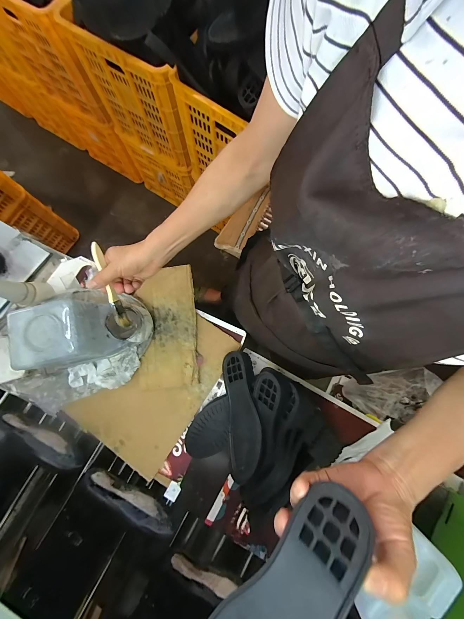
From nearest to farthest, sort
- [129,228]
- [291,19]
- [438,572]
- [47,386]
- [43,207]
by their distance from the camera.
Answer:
[291,19], [438,572], [47,386], [43,207], [129,228]

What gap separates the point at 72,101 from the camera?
3.529ft

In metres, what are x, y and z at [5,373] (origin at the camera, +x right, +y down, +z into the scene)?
(-0.446, 0.126, 0.472)

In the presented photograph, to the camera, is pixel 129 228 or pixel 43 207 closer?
pixel 43 207

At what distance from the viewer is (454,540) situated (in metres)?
0.395

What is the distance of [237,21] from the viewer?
54.4 centimetres

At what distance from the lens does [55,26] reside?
77.1 cm

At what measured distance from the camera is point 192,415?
488 mm

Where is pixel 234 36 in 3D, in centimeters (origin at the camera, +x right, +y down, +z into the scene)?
(0.5, -64.2, 56.3)

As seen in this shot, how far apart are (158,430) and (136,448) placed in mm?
54

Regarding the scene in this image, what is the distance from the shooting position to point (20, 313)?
1.302ft

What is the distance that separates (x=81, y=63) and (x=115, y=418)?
117.5 cm

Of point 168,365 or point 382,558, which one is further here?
point 168,365

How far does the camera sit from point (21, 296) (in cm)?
49.1

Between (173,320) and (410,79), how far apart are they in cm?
46.8

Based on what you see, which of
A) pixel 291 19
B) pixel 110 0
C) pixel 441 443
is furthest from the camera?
pixel 110 0

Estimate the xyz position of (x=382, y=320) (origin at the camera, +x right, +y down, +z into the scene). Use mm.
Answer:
(133, 10, 210)

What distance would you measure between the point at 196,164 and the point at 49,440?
0.991 m

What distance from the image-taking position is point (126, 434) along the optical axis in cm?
48.1

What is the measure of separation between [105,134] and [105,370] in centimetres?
125.4

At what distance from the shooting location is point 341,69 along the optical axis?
156 mm

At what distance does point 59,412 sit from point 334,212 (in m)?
0.600

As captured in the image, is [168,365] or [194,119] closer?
[168,365]
